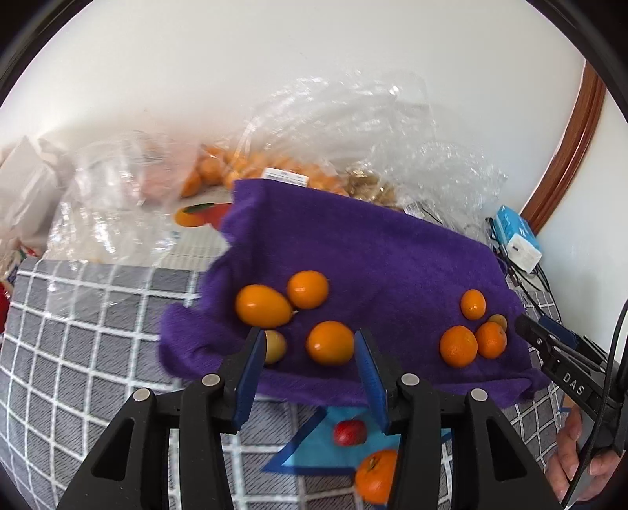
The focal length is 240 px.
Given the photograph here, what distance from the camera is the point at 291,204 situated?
25.4cm

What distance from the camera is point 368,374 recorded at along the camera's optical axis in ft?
0.288

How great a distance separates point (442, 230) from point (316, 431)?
27.2 centimetres

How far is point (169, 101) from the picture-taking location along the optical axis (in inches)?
9.94

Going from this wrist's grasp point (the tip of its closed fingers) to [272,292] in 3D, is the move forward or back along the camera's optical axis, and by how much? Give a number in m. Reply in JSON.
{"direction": "forward", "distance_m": 0.045}

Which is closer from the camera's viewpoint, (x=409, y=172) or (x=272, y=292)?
(x=272, y=292)

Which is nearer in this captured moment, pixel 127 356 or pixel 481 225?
pixel 127 356

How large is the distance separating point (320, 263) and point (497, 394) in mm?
220

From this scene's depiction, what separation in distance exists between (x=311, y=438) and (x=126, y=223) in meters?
0.249

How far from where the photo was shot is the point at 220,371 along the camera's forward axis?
7.9cm

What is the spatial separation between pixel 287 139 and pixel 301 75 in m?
0.108

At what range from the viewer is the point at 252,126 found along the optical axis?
0.869ft

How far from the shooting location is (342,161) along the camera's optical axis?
313 millimetres

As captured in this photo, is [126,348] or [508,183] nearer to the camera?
[126,348]

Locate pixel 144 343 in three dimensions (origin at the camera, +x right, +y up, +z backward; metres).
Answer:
(-0.129, -0.056, -0.151)

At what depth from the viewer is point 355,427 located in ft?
0.444

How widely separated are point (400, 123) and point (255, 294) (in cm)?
31.4

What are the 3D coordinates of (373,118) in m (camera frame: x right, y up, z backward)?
(0.088, 0.215, -0.280)

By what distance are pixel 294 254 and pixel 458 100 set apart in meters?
0.383

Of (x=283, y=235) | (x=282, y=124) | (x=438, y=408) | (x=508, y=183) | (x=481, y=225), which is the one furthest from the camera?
(x=508, y=183)

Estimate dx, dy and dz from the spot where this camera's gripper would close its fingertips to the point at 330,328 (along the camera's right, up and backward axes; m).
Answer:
(0.014, -0.005, -0.035)

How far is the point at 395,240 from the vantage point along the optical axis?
28.0 cm

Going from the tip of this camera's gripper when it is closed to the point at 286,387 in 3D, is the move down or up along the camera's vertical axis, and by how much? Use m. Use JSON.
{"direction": "down", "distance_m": 0.034}

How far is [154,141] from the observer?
0.223m

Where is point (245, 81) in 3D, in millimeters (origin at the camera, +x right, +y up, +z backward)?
(-92, 272, -255)

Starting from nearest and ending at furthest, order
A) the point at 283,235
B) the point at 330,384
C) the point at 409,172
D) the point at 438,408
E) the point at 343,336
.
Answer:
the point at 438,408 < the point at 330,384 < the point at 343,336 < the point at 283,235 < the point at 409,172

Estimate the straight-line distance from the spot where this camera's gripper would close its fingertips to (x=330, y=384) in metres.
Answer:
0.036
